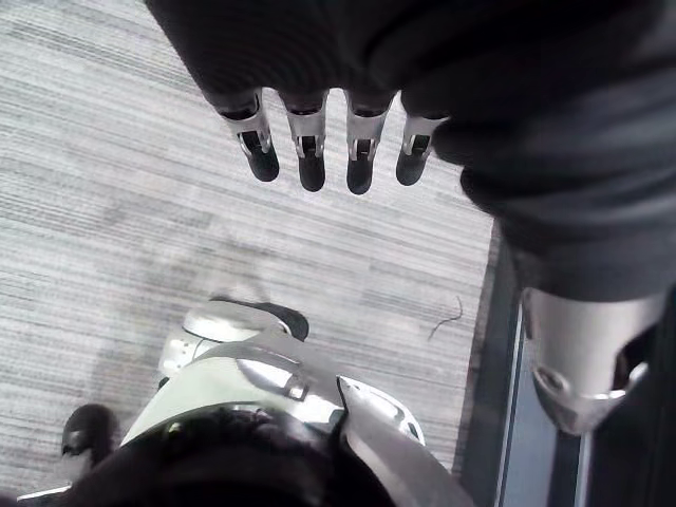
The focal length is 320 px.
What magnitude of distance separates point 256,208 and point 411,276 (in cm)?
33.6

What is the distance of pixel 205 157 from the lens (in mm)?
592

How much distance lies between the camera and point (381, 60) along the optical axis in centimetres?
6.4

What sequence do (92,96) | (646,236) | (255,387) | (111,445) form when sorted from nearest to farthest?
1. (646,236)
2. (255,387)
3. (111,445)
4. (92,96)

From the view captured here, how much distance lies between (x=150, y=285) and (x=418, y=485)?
0.567m

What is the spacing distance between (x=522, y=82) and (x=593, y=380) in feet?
0.248

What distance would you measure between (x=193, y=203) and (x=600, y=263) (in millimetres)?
620

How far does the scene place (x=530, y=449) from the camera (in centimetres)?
52.8

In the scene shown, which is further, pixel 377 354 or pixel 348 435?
pixel 377 354

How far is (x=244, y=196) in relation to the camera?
1.974ft

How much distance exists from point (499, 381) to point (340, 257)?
1.214 feet

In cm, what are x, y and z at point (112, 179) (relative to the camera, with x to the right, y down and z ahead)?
(-40.4, -14.3, 55.2)

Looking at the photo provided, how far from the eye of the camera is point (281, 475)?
11.5cm

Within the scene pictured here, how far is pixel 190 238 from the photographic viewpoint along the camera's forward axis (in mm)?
573

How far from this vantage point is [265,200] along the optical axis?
610 mm

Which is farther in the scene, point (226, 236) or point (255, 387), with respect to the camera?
point (226, 236)

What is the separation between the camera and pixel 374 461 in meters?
0.121

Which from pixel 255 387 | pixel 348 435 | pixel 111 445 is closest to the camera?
pixel 348 435

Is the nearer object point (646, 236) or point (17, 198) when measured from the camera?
point (646, 236)

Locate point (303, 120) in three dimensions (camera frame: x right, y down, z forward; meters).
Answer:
(-0.019, -0.060, 0.136)

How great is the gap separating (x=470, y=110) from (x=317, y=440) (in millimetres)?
126

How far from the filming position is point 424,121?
0.414 ft

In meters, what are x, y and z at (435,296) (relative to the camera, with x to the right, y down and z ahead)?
(0.184, 0.071, 0.670)
